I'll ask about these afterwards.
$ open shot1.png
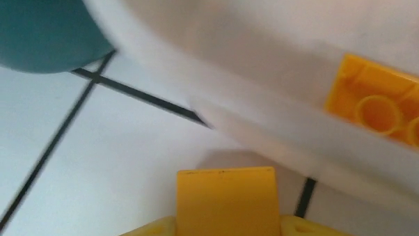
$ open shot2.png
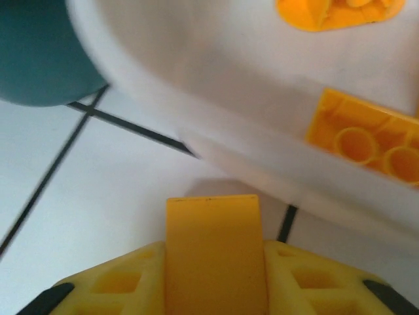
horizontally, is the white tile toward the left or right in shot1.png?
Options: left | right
left
